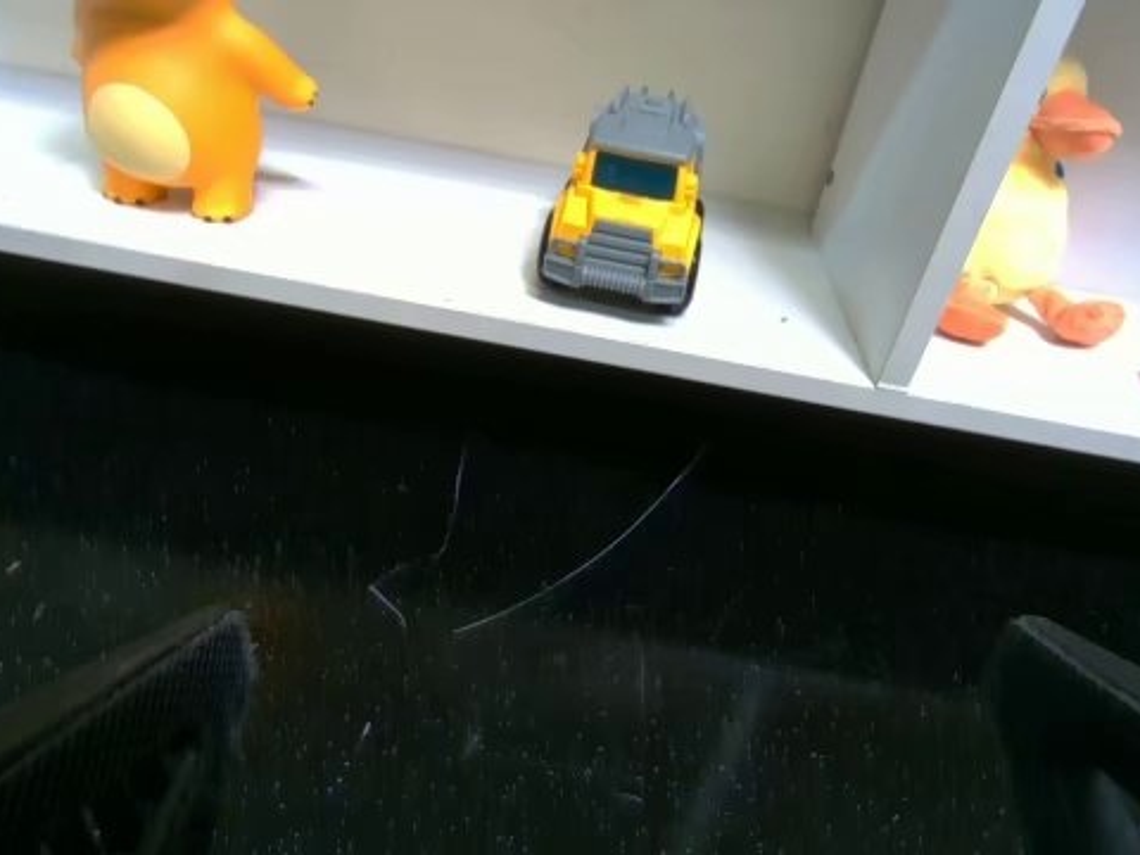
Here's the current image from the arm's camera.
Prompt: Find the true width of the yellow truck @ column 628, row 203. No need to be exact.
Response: 5 centimetres

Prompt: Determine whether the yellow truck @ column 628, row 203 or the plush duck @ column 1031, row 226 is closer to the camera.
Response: the yellow truck

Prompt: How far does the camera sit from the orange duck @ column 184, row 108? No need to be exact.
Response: 29 centimetres

